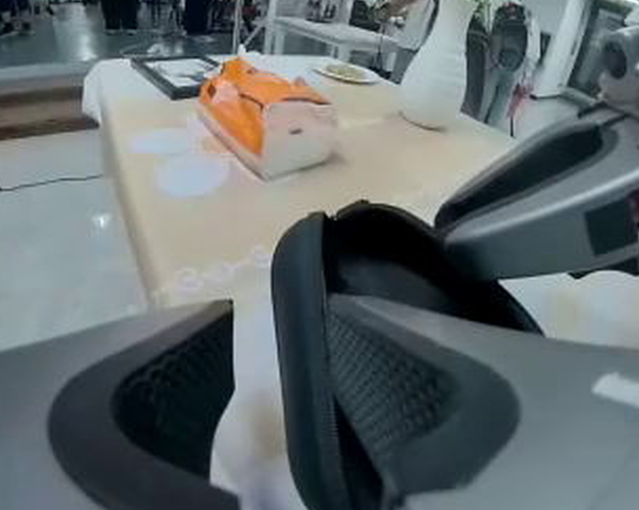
<question>Along the viewing direction, how far away is point (19, 177) in cm? Reply in plain English.</question>
<answer>That's 114.7 centimetres.</answer>
<question>How far does point (9, 70) lie from the point of view of this shot in cm? Reply in plain English.</question>
<answer>Depth: 143.6 centimetres.</answer>
<question>So how far away from us is point (480, 152) in this picture in cm? Reply in plain English.</question>
<answer>It's roughly 43.4 centimetres from the lens.</answer>
<question>what is distance of point (47, 68) to the camera
Report lengths in cm. Reply in plain English.</question>
<answer>Somewhere near 158.9 centimetres.</answer>
<question>Where along the depth axis is point (272, 168), counting from the camera in cm? Reply in plain English.</question>
<answer>Maybe 27.1 centimetres.</answer>
<question>Point (28, 110) or point (62, 208), farther from camera? Reply in plain English.</question>
<answer>Point (28, 110), by depth.</answer>
